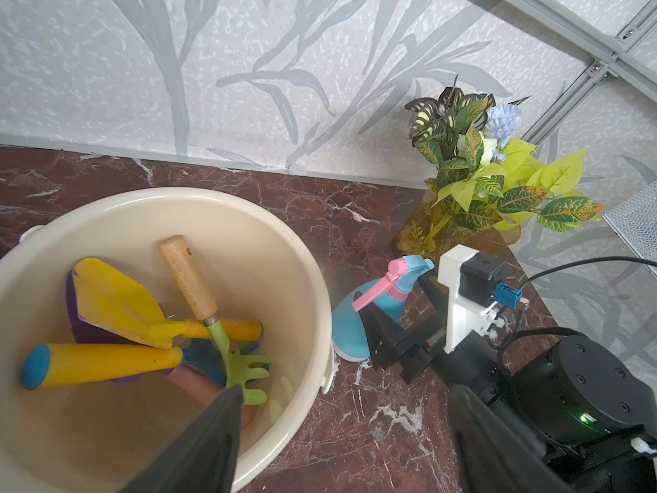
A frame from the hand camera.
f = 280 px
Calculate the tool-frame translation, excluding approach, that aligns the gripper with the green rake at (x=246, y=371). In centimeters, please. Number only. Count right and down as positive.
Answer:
[-11, 17]
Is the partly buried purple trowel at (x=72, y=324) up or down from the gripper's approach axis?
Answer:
down
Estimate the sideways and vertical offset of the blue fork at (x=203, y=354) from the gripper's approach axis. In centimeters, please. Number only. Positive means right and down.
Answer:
[-15, 14]
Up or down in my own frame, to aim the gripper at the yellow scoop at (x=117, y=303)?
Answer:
down
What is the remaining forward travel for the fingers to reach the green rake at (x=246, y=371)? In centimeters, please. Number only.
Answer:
16
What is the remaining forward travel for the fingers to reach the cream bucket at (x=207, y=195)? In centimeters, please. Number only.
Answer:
18
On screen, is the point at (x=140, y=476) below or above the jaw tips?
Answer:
below
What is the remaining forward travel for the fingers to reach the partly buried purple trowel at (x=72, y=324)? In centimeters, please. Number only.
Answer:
9
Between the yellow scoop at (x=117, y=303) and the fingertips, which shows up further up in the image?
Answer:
the yellow scoop at (x=117, y=303)
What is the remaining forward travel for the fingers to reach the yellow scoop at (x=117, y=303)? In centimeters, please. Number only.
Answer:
12
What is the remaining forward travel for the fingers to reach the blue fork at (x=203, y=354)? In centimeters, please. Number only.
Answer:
15
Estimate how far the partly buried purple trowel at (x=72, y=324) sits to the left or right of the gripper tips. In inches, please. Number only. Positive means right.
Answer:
-8
